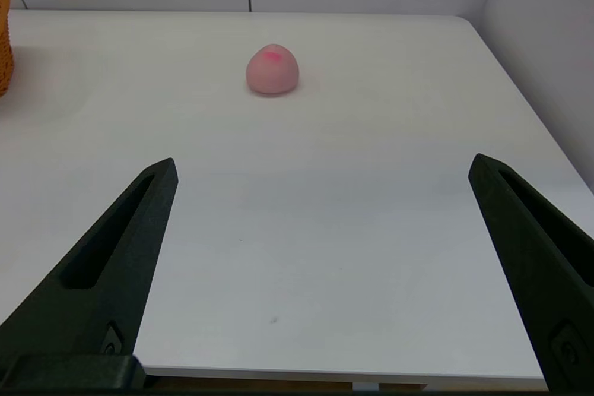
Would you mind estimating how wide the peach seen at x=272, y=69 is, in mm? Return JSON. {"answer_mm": 65}
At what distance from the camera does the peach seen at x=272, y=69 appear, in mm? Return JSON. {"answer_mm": 452}
